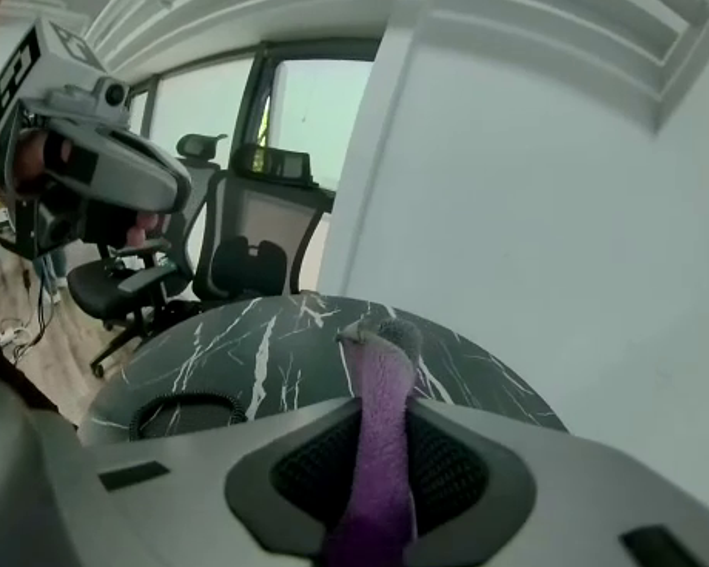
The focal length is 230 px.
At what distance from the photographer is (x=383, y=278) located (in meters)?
0.878

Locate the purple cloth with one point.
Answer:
[375,487]

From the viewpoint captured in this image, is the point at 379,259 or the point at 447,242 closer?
the point at 447,242

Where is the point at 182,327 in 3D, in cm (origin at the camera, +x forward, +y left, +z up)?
(39.3, 32.7, -8.1)

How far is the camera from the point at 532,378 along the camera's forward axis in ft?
2.201

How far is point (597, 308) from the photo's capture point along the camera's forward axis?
1.695 ft

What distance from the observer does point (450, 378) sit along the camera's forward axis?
0.431m

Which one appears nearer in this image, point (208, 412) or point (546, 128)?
point (208, 412)

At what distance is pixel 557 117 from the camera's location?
458mm

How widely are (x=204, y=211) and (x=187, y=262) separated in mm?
257

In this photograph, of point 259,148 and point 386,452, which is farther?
point 259,148

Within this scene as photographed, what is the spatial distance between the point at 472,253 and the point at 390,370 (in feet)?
2.379

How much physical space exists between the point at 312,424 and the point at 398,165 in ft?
2.672

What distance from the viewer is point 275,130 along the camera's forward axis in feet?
4.162

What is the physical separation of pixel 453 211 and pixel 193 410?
2.633ft

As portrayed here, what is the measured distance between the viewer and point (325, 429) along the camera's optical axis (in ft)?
0.258

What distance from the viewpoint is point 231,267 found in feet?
3.143

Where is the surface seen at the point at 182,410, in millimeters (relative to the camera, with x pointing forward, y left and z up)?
(256, 233, -165)
